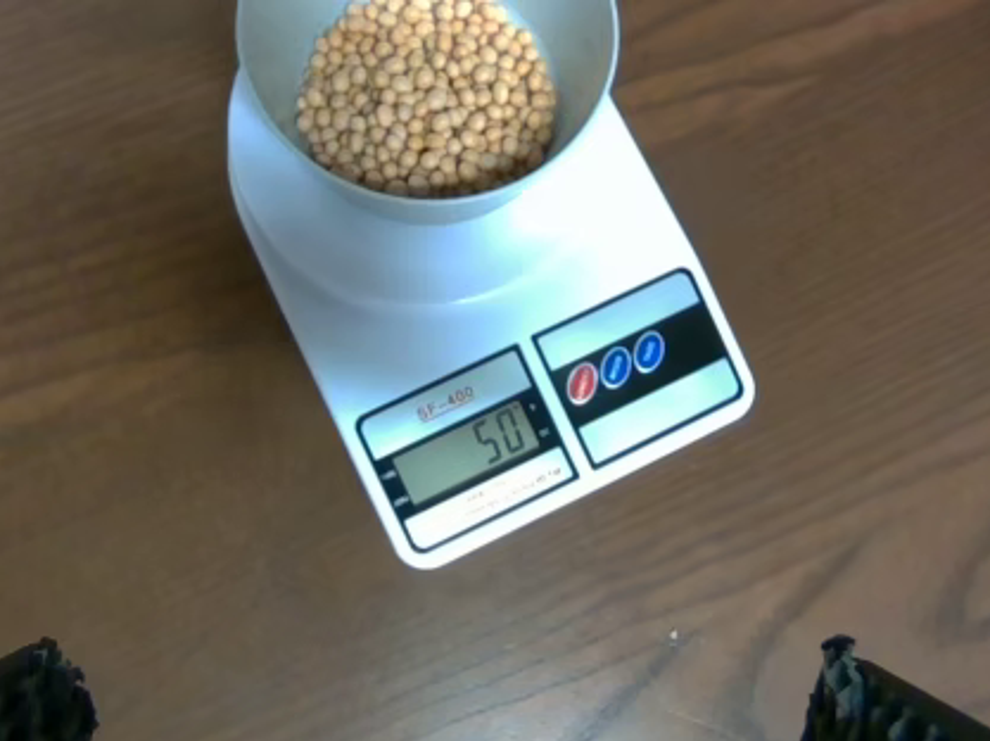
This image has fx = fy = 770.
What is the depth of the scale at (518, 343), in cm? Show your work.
True size ~ 15.1 cm
Opposite edges: (297, 340), (652, 173)
Size in the image = sqrt((652 - 297)**2 + (340 - 173)**2) = 392 px
Depth = focal length * true size / size in the image = 770 * 15.1 / 392 = 29.7 cm
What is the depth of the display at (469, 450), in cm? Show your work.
True size ~ 5.0 cm
Opposite edges: (404, 481), (527, 424)
Size in the image = sqrt((527 - 404)**2 + (481 - 424)**2) = 136 px
Depth = focal length * true size / size in the image = 770 * 5.0 / 136 = 28.3 cm
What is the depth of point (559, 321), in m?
0.291
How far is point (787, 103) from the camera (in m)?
0.333
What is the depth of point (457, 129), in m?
0.267
